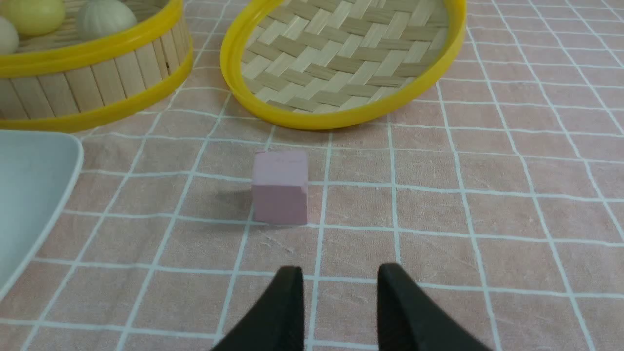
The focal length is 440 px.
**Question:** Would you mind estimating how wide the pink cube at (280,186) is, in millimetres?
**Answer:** 34 millimetres

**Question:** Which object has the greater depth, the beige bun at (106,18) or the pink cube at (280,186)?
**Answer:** the beige bun

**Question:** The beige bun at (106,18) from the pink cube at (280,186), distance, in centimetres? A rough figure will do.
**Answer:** 24 centimetres

